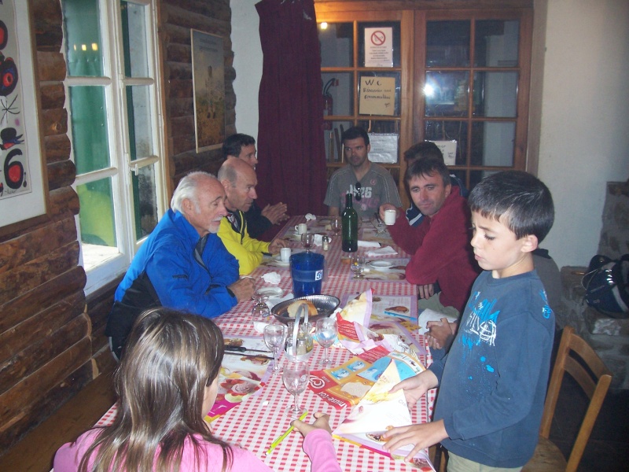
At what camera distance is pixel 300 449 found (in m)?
1.45

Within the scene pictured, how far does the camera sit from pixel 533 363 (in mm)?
1371

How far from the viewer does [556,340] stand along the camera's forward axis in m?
3.94

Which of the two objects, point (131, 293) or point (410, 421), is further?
point (131, 293)

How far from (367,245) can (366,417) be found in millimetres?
1932

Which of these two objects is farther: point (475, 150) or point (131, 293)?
point (475, 150)

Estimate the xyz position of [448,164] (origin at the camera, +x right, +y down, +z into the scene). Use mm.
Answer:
(1201, -637, 4953)

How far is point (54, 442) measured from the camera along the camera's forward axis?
244cm

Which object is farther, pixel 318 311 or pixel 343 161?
pixel 343 161

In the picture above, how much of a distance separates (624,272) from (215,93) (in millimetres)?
3264

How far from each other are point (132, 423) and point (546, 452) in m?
1.52

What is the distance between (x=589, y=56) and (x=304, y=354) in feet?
12.3

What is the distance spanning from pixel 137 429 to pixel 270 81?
4237 millimetres

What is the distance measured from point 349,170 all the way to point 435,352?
7.64 feet

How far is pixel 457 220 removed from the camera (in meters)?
2.62

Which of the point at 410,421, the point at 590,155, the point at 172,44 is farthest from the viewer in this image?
the point at 590,155

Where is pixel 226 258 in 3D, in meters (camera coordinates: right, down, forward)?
(-0.44, 0.11, 2.78)

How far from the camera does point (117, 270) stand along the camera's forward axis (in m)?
3.17

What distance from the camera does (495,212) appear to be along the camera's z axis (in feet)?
4.78

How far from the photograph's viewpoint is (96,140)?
10.0 ft

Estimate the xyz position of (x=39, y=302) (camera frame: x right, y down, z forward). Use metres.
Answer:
(-1.22, 0.30, 2.46)

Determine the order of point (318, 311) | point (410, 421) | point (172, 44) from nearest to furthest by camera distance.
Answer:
point (410, 421), point (318, 311), point (172, 44)

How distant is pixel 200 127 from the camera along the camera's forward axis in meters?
4.25
